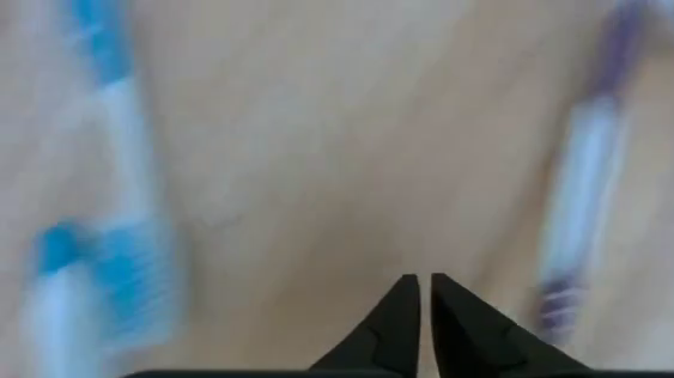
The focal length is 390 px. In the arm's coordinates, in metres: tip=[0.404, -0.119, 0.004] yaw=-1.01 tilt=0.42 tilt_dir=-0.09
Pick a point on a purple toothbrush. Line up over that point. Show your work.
Purple toothbrush: at (584, 196)
Spot straight below the gripper: (416, 283)
Offset right in the picture ≈ 0.056 m
Offset up in the picture ≈ 0.026 m
Picture right, in the arm's axes = (cos(yaw), sin(yaw)) = (cos(-1.01), sin(-1.01)) = (0.532, -0.847)
Picture up, in the arm's axes = (-sin(yaw), cos(yaw)) = (0.847, 0.532)
Move = offset right * picture right + offset up * picture up = 0.056 * (0.532, -0.847) + 0.026 * (0.847, 0.532) = (0.052, -0.034) m
New position = tip + move = (0.404, -0.119) + (0.052, -0.034) = (0.456, -0.153) m
Length of the move = sqrt(0.052^2 + (-0.034)^2) = 0.062 m
Lined up to begin with (within 0.02 m)? 0.062 >= 0.02, so no
